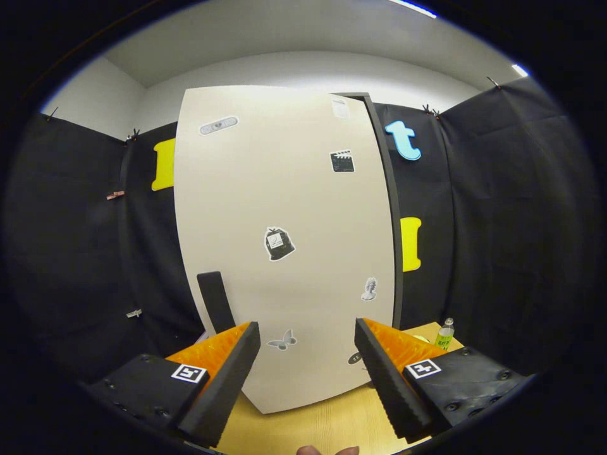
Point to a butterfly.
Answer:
(282, 341)

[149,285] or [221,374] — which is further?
[149,285]

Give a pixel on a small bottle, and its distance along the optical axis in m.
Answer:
(444,335), 0.457 m

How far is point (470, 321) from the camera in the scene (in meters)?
0.594

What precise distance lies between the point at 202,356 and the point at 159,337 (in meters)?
1.040

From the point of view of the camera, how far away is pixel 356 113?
12.57 inches

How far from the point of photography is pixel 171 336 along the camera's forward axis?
0.724m

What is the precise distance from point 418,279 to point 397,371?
84.6cm

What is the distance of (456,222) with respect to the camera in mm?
739

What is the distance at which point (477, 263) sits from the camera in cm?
62.8

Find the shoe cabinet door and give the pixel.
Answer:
(281, 253)

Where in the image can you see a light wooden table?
(313, 426)

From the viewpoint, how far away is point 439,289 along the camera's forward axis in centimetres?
75.2

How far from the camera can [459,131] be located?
0.652 metres

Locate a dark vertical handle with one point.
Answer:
[215, 302]

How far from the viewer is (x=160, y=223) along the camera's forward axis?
802 mm

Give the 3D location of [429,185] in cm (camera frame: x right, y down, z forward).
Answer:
(53.8, -21.4, 76.1)

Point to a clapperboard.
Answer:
(342, 161)

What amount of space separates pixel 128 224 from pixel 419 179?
4.514ft

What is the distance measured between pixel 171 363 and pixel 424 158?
101.5 centimetres

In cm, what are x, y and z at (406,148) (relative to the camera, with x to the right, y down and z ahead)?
(44.1, -39.6, 75.9)

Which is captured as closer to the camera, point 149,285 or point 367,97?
point 367,97

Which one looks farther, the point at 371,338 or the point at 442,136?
the point at 442,136
